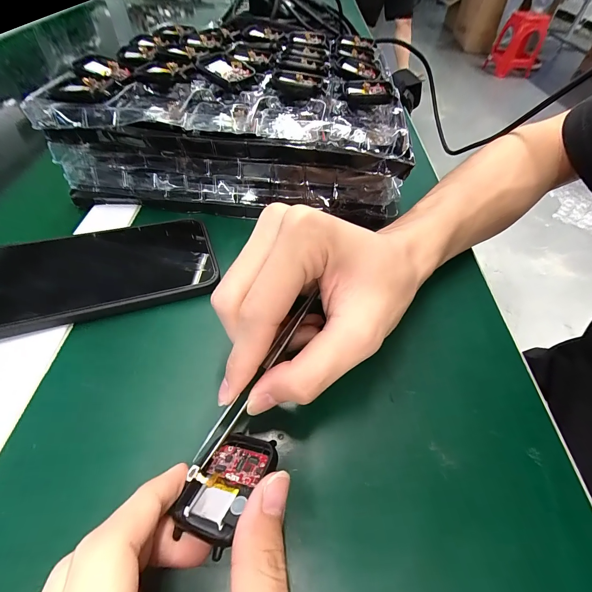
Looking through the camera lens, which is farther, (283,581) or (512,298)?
(512,298)

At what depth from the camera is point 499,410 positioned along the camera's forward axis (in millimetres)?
182

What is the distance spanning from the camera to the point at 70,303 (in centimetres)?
19.7

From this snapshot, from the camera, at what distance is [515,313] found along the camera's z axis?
122.8cm

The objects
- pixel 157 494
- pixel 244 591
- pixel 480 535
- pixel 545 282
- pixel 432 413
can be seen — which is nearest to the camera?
pixel 244 591

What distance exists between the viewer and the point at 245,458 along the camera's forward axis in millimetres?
146

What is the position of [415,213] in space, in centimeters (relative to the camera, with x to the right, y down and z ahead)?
(8.8, -6.1, 22.5)

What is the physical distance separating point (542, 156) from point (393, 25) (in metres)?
2.12

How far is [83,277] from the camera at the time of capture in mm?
210

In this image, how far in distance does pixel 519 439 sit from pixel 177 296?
22.6cm

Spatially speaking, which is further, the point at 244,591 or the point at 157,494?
the point at 157,494

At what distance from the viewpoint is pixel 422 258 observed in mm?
190

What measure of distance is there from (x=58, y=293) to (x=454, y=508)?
0.863 feet

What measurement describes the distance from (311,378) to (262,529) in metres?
0.06

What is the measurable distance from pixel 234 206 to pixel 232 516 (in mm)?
223

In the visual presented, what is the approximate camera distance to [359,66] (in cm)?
29.2

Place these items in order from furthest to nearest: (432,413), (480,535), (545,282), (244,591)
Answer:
(545,282)
(432,413)
(480,535)
(244,591)

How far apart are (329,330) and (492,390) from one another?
0.12m

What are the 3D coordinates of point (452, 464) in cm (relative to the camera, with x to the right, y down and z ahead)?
(8.3, 8.9, 16.2)

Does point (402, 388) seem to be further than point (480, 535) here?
Yes

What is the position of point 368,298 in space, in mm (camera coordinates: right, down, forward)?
(35, 1, 149)

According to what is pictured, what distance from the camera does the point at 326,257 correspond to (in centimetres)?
14.2

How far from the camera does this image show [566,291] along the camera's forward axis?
120.5cm
